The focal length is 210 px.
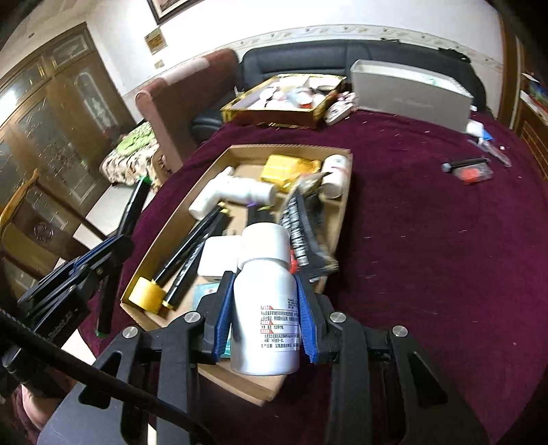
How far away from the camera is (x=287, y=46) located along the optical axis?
1101 millimetres

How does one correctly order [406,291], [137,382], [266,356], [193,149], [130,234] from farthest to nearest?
[193,149]
[406,291]
[130,234]
[266,356]
[137,382]

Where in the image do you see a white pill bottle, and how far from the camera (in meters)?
[264,301], 0.093 meters

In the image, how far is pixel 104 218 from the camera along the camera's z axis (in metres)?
1.857

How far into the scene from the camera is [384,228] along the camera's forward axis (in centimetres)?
22.0

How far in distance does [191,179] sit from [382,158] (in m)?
0.332

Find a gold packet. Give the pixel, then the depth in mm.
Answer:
[288, 168], 280 mm

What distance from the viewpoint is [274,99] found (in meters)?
0.450

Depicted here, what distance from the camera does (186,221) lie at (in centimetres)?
28.9

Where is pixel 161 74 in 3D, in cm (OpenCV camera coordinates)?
(-118.0, -175.4, 177.6)

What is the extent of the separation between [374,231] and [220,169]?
0.816 feet

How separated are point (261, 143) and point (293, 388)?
39.0 centimetres

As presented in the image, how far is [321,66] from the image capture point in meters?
1.068

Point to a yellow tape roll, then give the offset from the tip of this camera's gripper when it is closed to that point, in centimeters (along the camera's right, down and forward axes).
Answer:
(147, 294), offset (-13.2, 4.2, 7.6)

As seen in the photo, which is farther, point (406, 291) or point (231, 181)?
point (231, 181)

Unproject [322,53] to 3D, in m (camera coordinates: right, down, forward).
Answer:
(0.387, -1.130, 1.003)

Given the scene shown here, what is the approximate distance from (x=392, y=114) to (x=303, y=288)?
464 millimetres

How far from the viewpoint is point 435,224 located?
0.200m

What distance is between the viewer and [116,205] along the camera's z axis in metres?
1.919

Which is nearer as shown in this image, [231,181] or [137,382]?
[137,382]
